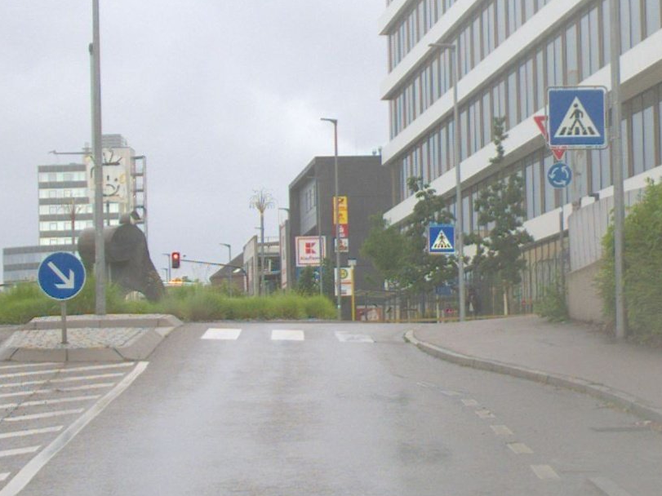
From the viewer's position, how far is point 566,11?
36.7 metres

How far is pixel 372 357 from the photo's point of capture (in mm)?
36472

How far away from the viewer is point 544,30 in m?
36.8

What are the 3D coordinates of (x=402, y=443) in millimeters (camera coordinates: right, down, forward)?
(942, 2552, 36748)

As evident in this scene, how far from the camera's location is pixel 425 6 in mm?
36660

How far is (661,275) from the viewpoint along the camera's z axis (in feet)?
115

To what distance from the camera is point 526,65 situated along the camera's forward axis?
3679 cm

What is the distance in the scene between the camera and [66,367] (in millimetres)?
32302

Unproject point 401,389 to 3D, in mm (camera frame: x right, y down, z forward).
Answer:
(927, 1860, 37064)

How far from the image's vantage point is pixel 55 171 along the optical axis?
3457 cm

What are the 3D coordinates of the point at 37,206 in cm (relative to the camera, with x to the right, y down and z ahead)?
(-362, -50, 3453)

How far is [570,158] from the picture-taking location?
44810mm
